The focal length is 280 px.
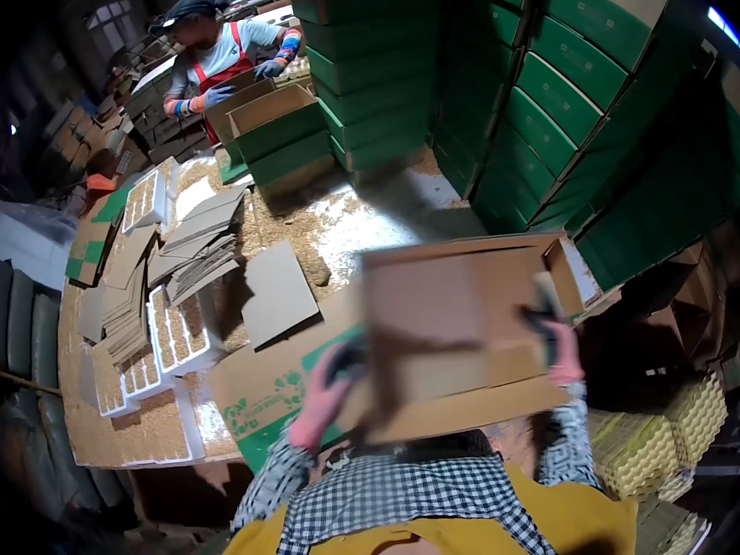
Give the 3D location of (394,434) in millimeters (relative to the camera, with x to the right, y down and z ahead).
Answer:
(33, 218, 351)

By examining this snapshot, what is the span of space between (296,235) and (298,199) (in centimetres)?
13.7

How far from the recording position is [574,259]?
0.734m

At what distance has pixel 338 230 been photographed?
0.802 meters

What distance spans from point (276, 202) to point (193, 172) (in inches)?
19.50

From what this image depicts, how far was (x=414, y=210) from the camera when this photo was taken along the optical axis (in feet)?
2.681

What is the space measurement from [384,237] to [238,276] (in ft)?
1.344

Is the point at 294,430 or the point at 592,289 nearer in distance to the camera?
the point at 294,430

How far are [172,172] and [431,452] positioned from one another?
1303 mm

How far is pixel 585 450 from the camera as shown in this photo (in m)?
0.269

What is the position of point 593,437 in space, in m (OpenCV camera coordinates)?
(0.896, 0.642, 0.733)

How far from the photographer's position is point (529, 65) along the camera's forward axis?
33.7cm

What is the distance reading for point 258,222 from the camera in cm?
78.2

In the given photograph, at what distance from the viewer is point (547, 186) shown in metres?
0.457

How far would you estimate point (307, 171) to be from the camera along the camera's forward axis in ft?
2.657

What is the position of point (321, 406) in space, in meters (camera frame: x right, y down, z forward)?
(-0.065, 0.168, 0.341)

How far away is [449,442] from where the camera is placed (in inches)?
16.49

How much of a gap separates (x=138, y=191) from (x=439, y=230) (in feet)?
3.612

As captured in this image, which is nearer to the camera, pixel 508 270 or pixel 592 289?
pixel 508 270

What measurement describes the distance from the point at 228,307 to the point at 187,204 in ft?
1.794
